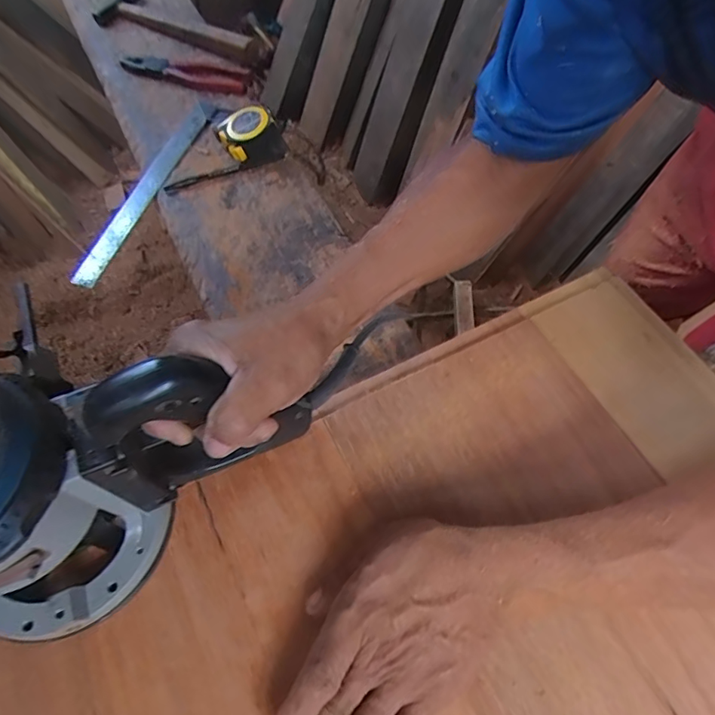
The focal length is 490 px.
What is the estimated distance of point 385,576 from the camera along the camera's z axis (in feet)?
1.006

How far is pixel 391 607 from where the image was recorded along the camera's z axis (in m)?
0.300

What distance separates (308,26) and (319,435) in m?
1.356

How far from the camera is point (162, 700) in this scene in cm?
31.4

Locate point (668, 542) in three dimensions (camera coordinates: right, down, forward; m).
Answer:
(0.177, 0.105, 0.280)

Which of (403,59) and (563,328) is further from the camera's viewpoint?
(403,59)

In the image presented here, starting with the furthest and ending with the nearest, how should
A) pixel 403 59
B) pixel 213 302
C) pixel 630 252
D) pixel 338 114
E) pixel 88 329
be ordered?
pixel 338 114, pixel 403 59, pixel 88 329, pixel 630 252, pixel 213 302

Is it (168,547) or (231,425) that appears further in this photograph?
(168,547)

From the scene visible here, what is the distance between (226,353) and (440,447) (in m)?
0.188

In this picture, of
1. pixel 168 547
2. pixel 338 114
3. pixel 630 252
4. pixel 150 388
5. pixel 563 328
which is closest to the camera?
pixel 150 388

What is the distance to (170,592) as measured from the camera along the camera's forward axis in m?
0.344

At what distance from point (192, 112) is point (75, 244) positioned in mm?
562

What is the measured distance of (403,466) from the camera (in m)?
0.384

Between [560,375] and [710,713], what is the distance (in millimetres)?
239

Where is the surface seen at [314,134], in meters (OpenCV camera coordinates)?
(-0.129, -0.672, 1.486)

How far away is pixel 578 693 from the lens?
12.21 inches

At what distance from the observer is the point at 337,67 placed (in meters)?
1.348

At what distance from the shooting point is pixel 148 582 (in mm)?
346

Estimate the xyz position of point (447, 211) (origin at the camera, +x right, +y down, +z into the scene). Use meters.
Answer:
(0.068, -0.110, 0.373)

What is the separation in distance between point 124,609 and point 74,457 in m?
0.132

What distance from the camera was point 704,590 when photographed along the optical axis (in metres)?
0.274

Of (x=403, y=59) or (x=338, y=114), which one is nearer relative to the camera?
(x=403, y=59)

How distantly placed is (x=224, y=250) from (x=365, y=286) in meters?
0.268
